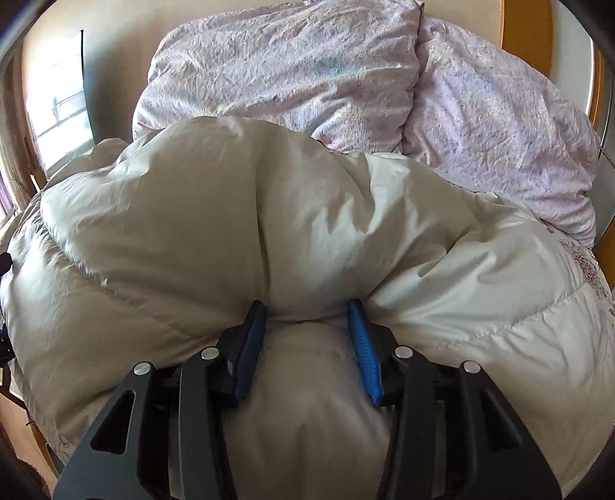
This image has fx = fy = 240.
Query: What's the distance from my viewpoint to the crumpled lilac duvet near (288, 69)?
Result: 323 millimeters
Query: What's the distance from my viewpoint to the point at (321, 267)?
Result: 110 millimeters
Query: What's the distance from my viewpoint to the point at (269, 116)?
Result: 357 millimeters
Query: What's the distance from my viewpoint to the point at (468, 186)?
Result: 329 millimeters
